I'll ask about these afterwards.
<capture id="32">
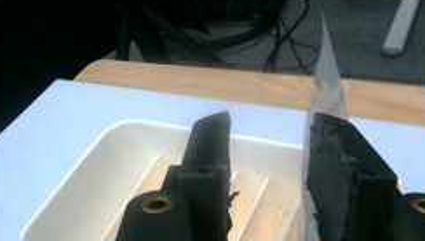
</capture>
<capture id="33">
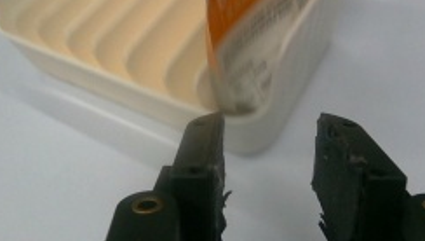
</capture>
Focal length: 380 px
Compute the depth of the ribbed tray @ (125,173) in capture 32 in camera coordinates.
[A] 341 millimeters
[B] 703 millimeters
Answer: [A]
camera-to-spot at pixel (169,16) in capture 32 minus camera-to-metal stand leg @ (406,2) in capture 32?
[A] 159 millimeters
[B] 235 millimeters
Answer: [B]
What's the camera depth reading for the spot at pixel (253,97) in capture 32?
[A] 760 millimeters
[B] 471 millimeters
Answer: [B]
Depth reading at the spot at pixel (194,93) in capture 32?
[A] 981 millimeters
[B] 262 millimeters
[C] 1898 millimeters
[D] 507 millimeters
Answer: [D]
